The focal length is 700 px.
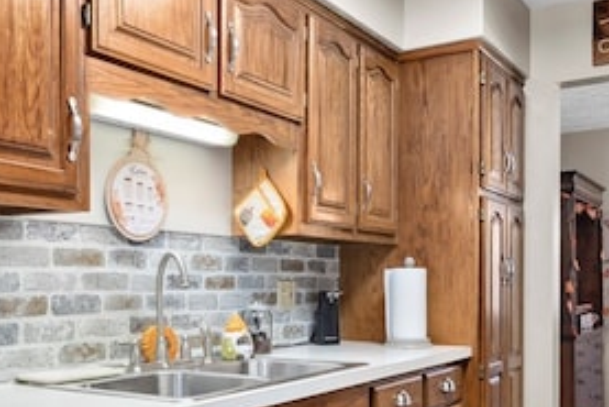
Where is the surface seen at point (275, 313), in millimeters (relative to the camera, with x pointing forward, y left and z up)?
(2820, 113, -450)

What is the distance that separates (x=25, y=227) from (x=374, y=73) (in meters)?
1.62

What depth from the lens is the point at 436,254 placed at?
299 centimetres

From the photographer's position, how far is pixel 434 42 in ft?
10.1

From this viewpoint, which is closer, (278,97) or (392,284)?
(278,97)

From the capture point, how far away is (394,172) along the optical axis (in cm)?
312

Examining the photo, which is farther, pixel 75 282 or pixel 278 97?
pixel 278 97

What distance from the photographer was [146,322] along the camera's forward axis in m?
2.22

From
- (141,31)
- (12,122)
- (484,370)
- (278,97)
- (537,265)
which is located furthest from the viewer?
(537,265)

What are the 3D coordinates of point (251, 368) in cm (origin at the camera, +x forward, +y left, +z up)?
(239, 18, -57)

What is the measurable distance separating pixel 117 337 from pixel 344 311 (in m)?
1.33

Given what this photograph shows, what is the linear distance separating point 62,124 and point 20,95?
0.12m

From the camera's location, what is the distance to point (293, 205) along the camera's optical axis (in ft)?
8.27

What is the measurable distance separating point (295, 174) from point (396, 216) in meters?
0.74

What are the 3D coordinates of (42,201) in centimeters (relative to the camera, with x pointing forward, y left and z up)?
(166, 59, 0)

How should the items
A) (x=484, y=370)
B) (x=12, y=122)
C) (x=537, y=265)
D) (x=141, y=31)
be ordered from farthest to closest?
(x=537, y=265) → (x=484, y=370) → (x=141, y=31) → (x=12, y=122)

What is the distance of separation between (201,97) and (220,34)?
0.71 feet

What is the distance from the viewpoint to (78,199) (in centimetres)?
172

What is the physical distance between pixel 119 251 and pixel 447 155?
1.49 meters

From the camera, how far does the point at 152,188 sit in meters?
2.29

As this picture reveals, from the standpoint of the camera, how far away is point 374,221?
2.92 meters

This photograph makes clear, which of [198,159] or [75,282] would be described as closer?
[75,282]

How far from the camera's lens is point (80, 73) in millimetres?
1757
